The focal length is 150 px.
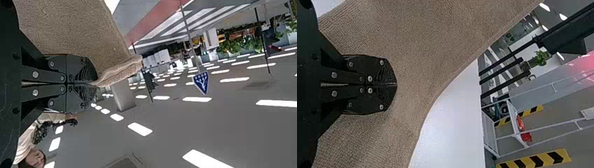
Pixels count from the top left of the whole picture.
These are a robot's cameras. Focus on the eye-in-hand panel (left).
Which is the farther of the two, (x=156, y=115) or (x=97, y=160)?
(x=156, y=115)

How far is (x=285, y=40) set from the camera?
1009.9 centimetres

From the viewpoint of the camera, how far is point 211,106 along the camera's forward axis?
4.44 meters

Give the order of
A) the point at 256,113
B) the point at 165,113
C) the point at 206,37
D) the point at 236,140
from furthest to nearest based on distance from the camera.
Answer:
the point at 206,37 → the point at 165,113 → the point at 256,113 → the point at 236,140

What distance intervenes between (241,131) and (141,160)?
1.99 m

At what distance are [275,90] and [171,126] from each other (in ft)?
9.97

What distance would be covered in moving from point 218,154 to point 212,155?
88 millimetres

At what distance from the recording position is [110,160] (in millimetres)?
3347

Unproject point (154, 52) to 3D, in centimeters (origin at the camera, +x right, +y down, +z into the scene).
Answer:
(36.5, -191.0, 949.9)

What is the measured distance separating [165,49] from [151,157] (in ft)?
21.66

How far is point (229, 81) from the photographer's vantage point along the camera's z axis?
6.33 m

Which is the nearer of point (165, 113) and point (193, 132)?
point (193, 132)

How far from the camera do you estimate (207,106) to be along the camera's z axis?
4.52m

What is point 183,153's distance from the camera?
9.051 ft

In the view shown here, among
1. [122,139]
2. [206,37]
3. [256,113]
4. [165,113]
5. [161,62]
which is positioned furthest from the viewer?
[161,62]

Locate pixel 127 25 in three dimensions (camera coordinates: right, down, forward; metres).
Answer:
(-0.497, -1.324, 3.504)

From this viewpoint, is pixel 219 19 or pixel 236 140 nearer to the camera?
pixel 236 140

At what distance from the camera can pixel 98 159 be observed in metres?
3.56

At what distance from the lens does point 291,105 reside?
10.247 ft

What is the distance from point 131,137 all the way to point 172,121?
1.21 m

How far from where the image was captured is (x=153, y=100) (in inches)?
277.37

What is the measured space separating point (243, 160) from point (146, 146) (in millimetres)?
1922

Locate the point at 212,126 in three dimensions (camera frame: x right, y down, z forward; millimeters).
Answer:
(1418, 954, 3347)
